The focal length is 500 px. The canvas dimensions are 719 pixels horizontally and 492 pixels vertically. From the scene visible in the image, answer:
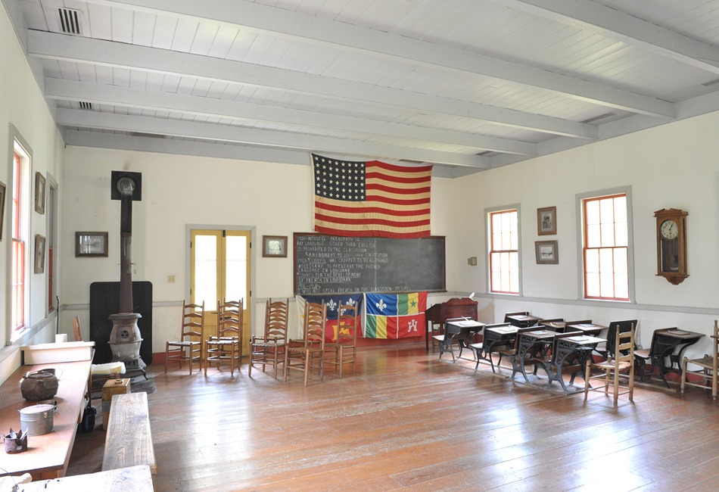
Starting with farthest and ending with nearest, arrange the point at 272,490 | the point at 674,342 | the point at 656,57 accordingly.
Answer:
1. the point at 674,342
2. the point at 656,57
3. the point at 272,490

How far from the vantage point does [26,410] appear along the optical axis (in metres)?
2.66

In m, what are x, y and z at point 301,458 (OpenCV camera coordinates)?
(-0.46, 1.70, 3.97)

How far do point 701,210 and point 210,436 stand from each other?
6219 mm

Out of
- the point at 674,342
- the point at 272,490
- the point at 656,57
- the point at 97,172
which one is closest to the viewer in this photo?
the point at 272,490

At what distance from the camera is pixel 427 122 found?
722 cm

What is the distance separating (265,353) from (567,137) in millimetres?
5765

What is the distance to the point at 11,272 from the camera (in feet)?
13.0

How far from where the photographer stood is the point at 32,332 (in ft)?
15.9

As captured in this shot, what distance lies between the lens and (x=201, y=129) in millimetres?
7141

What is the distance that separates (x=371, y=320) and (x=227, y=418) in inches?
176

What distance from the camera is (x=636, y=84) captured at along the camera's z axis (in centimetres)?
582

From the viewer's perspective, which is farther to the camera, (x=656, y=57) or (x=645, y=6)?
(x=656, y=57)

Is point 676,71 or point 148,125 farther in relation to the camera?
point 148,125

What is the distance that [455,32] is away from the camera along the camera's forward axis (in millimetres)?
4418

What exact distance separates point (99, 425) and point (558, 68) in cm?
599

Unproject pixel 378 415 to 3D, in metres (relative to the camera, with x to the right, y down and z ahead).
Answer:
(0.20, 1.72, 5.07)

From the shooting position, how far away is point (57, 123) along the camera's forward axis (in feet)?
21.0

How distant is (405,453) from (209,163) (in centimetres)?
582

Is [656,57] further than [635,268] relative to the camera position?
No

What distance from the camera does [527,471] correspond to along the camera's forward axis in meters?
3.69

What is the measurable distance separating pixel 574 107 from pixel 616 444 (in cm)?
438

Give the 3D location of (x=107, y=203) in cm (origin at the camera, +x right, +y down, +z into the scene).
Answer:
(-379, -63, 747)
